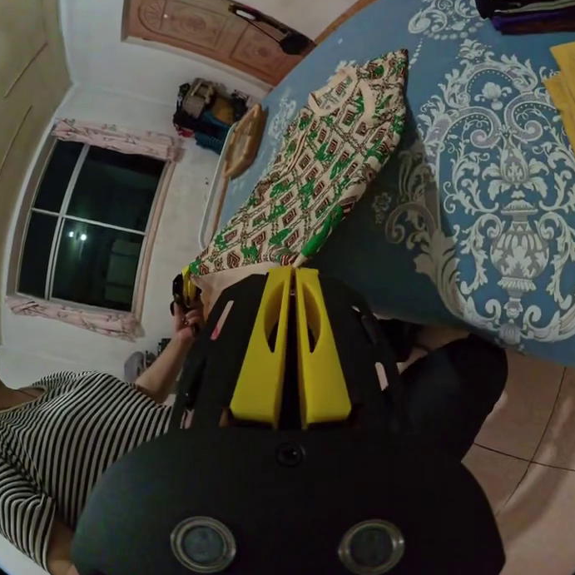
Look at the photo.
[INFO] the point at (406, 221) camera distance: 0.43 meters
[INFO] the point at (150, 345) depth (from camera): 4.03 meters
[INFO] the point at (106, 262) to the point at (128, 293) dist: 0.74 meters
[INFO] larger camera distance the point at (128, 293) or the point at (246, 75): the point at (128, 293)
